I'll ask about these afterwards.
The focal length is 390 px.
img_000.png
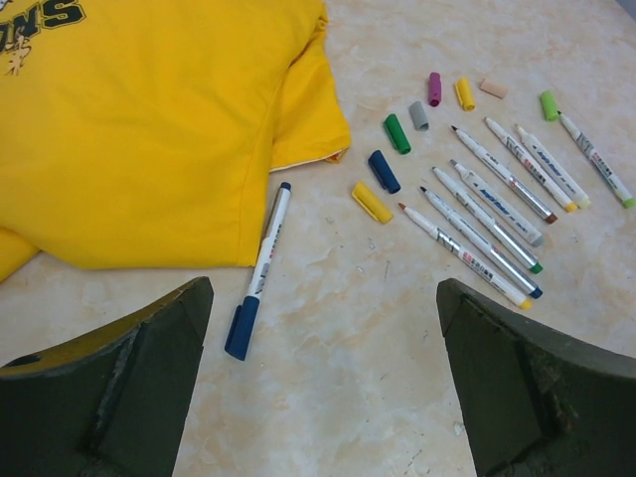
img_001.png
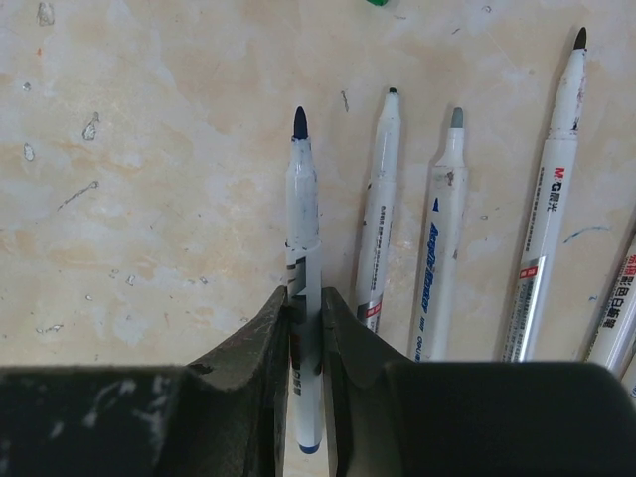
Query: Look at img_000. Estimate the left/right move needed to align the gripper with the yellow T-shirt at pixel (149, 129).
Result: left: 12 cm
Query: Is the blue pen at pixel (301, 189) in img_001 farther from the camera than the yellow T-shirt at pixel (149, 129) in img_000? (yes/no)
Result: no
